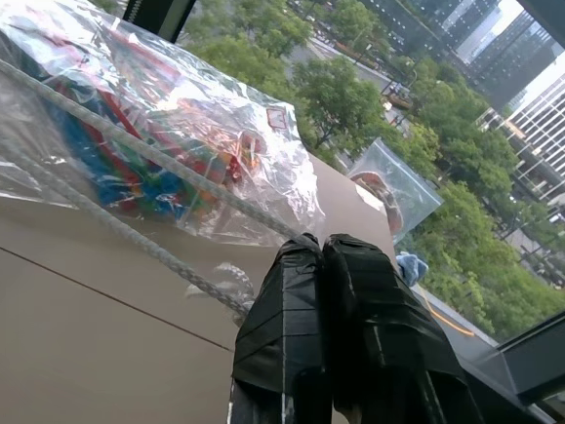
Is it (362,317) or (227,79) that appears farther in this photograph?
(227,79)

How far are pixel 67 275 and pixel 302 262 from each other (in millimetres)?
224

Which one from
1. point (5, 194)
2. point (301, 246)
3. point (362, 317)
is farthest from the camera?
point (5, 194)

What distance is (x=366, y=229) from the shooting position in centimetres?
63.6

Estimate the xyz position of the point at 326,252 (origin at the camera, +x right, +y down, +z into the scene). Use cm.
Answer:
(1.0, 0.9, 8.6)

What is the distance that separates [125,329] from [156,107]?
0.180 metres

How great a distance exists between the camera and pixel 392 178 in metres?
0.895

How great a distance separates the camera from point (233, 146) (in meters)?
0.355

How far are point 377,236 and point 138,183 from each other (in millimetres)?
445

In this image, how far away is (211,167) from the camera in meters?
0.328

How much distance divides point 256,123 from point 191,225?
13.7 cm

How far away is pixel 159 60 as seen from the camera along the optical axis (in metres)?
0.374

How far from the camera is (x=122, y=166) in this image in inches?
11.43

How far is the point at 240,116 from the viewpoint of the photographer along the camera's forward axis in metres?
0.394

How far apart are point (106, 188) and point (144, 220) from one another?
39 mm

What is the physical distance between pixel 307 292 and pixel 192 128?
0.291m

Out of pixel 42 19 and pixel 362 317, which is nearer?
pixel 362 317

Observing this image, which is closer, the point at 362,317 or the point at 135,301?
the point at 362,317

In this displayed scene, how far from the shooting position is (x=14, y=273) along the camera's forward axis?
229mm

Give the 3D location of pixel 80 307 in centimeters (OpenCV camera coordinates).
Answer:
(-12.7, 6.0, 23.9)

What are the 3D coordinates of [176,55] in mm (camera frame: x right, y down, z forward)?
(-113, -167, 406)

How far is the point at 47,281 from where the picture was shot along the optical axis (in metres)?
0.238

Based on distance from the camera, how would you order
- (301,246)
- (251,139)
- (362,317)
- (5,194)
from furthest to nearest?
(251,139) > (5,194) > (301,246) > (362,317)
